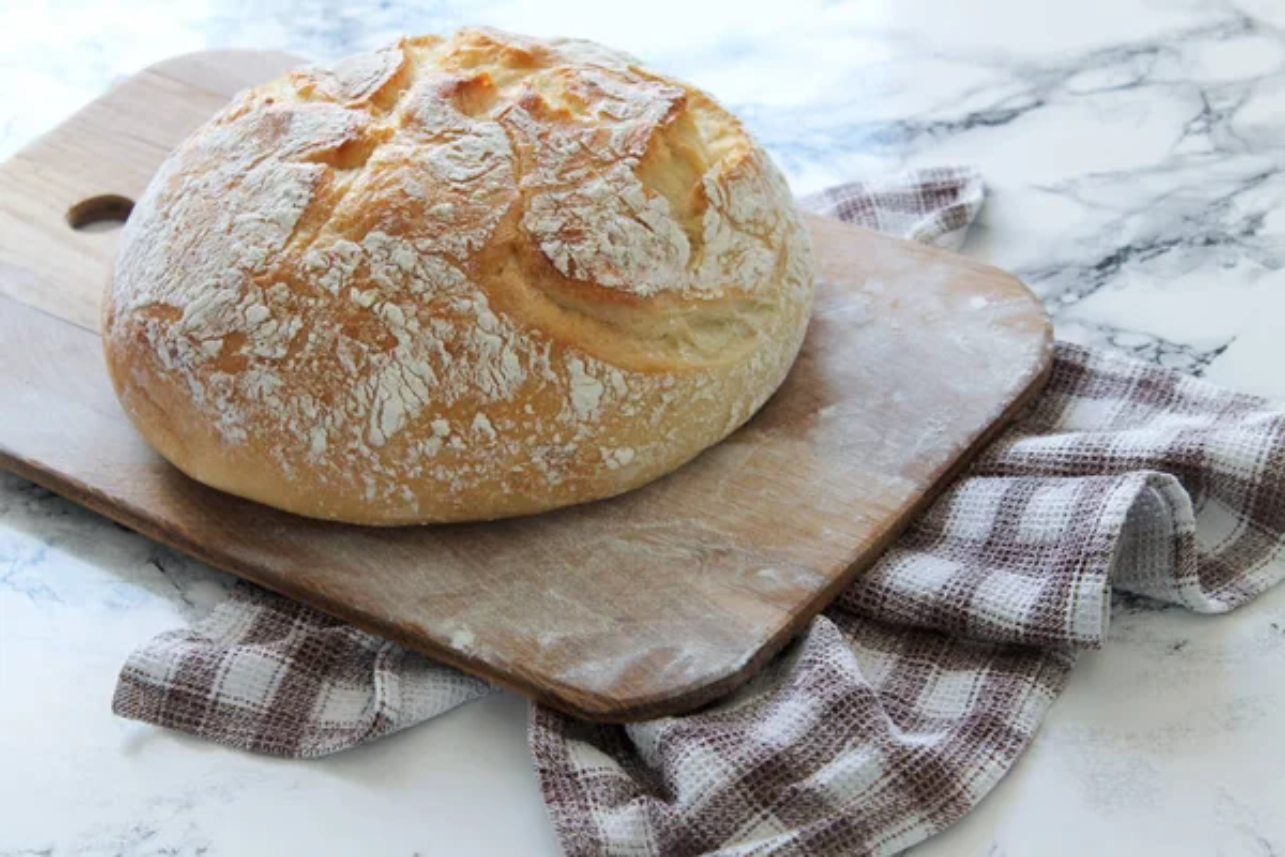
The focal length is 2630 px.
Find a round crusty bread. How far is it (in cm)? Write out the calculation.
Pixel: (459, 281)
Edges: (106, 326), (806, 243)
Size in the image = √((806 - 106)² + (326 - 243)²) = 705 px
Actual size ≈ 22.0 cm
Distance = focal length × actual size / size in the image = 2630 × 22.0 / 705 = 82.1 cm
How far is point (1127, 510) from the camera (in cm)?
79.7
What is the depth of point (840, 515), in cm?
82.8
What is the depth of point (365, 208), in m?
0.815
